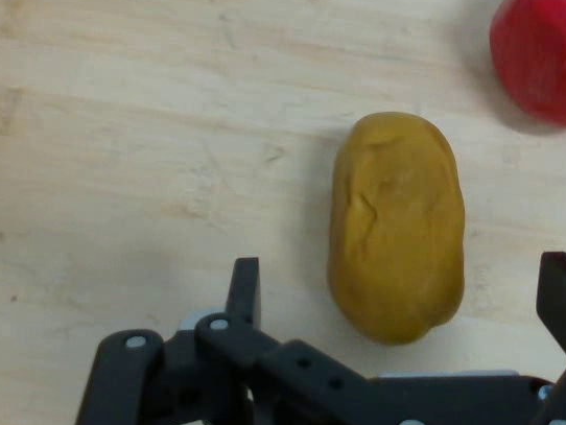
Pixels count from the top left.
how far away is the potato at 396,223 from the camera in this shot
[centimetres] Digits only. 23.9
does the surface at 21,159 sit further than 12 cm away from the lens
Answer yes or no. Yes.
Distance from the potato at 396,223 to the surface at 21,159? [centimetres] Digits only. 17.3
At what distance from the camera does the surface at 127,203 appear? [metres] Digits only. 0.288
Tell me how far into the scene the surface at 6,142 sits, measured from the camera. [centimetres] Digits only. 29.4
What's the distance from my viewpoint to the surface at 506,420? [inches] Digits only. 4.1
